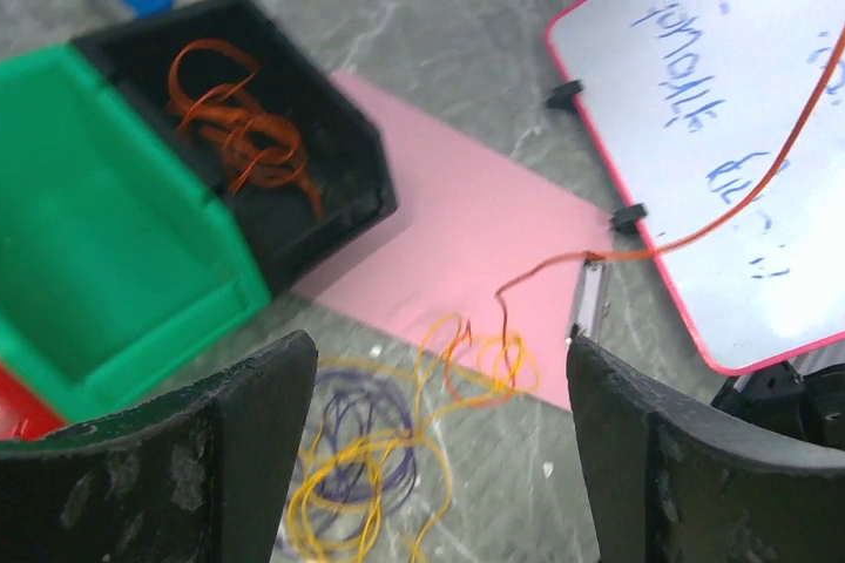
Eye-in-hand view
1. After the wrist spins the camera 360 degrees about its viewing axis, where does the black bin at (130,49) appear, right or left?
left
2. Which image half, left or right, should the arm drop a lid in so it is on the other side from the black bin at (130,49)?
right
